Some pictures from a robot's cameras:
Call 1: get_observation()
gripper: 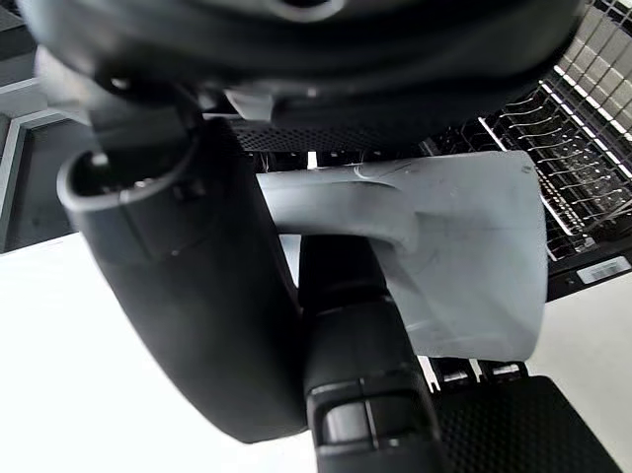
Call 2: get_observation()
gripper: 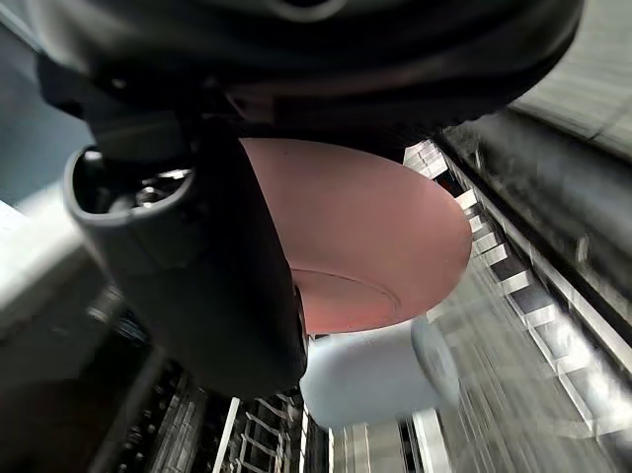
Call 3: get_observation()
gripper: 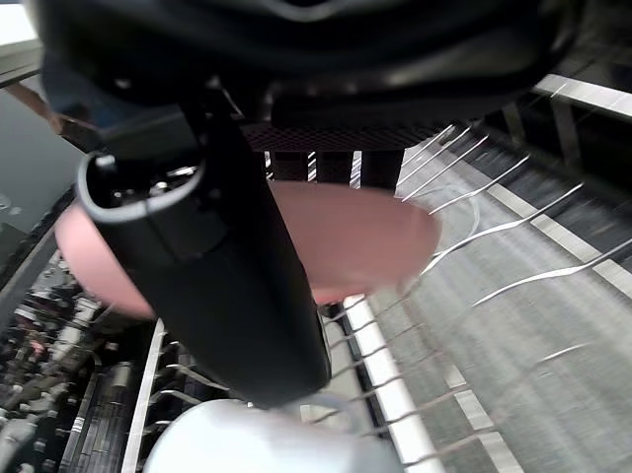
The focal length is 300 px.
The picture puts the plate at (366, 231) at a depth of 8.9 centimetres.
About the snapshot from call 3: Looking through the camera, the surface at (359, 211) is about 8.7 centimetres away.
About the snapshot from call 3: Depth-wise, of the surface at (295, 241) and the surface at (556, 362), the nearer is the surface at (295, 241).
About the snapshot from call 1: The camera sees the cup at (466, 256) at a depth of 8.6 centimetres.
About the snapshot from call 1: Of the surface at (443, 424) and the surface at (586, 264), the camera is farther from the surface at (586, 264).
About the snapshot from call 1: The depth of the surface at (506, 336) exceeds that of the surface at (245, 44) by 6.1 centimetres.
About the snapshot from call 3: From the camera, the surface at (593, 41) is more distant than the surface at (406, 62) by 5.0 centimetres.
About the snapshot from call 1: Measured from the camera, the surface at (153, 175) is 4.6 centimetres away.
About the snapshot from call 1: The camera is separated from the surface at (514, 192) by 8.2 centimetres.
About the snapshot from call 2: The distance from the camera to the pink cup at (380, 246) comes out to 9.0 centimetres.
